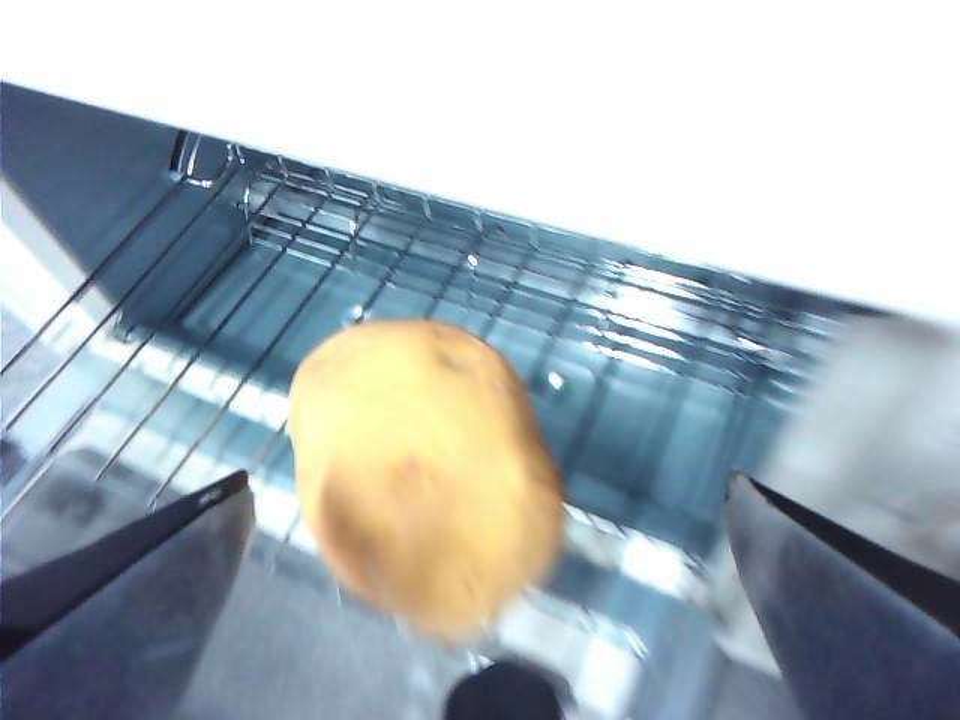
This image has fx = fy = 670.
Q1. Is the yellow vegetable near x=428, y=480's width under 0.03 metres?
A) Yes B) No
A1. B)

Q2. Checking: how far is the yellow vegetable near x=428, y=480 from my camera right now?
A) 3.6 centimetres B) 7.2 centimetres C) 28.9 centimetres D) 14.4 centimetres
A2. D)

